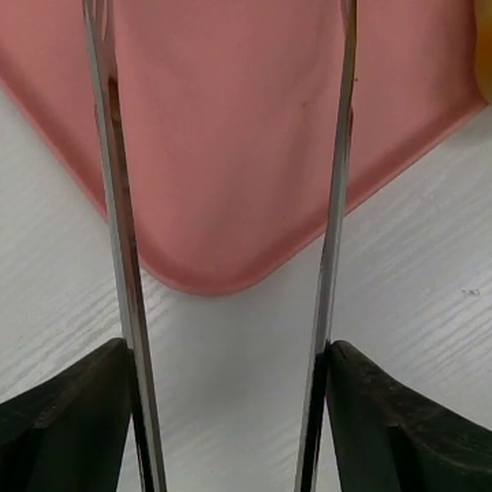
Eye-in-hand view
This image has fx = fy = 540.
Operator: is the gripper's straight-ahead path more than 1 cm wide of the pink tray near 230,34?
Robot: yes
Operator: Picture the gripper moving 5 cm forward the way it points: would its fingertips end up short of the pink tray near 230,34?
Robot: yes
